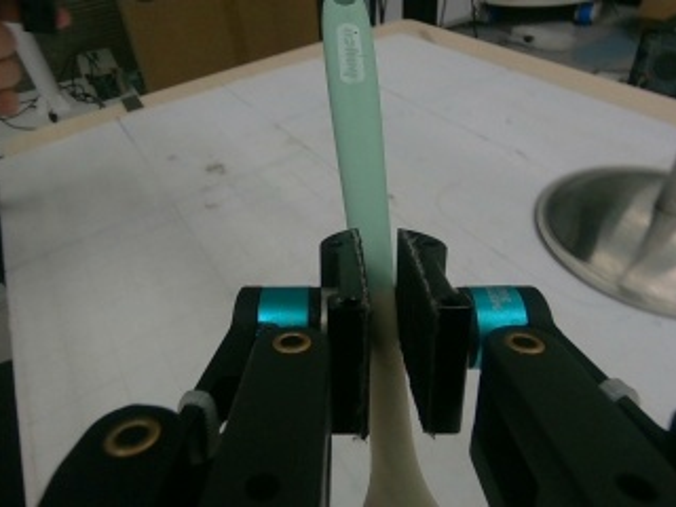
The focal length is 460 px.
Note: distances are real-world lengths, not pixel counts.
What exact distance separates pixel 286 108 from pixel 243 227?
0.20m

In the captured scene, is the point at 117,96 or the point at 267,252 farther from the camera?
the point at 117,96

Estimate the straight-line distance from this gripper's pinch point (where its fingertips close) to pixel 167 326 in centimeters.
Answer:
18.8

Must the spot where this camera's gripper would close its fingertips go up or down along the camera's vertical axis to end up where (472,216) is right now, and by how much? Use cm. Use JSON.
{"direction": "up", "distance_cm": 3.2}

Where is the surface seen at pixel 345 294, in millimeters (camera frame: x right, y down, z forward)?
(1, 7, 80)

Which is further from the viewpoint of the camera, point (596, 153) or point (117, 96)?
point (117, 96)

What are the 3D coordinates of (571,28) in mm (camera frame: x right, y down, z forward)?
(1253, -1209, 2466)

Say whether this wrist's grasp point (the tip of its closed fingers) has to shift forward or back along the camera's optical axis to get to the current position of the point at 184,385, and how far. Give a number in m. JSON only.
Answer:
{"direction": "forward", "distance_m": 0.121}

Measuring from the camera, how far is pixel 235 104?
1.630 feet

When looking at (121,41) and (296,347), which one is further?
(121,41)

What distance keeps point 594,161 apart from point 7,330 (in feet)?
4.79

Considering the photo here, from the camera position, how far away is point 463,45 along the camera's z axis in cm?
60.0

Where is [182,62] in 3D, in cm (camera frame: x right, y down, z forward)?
(-61.4, -75.5, 179.6)

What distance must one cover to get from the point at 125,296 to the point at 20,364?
0.215 ft

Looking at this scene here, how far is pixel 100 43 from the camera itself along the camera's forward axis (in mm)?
2235

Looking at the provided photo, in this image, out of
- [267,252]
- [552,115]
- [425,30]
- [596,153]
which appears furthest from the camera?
[425,30]

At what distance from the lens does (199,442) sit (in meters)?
0.06

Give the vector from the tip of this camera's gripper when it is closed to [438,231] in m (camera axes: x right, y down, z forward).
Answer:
(0.060, -0.021, 0.195)

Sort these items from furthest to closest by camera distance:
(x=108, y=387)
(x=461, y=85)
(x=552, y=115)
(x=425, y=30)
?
(x=425, y=30), (x=461, y=85), (x=552, y=115), (x=108, y=387)

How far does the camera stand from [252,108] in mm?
483

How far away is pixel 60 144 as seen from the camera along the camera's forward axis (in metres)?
0.46

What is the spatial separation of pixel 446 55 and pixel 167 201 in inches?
14.98

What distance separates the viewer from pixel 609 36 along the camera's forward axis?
233.5 centimetres

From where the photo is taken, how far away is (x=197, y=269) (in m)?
0.30

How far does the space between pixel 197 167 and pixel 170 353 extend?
0.659 ft

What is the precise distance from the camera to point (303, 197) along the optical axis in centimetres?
35.1

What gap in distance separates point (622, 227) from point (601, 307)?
0.07 meters
